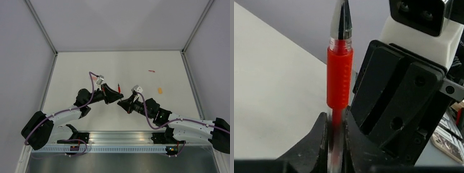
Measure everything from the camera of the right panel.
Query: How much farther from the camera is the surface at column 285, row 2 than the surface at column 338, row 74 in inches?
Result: I'd say 23.3 inches.
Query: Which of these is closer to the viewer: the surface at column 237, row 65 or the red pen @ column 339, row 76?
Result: Looks like the red pen @ column 339, row 76.
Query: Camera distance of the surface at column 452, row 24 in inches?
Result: I'd say 6.8 inches.
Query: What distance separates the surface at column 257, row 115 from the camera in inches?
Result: Maybe 16.9 inches.
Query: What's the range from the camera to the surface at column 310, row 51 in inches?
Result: 30.6 inches or so.
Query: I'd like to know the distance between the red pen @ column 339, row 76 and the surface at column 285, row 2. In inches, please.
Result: 26.1 inches
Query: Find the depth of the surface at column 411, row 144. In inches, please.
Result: Close to 7.6 inches.
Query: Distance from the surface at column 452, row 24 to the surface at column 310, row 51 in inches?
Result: roughly 25.2 inches
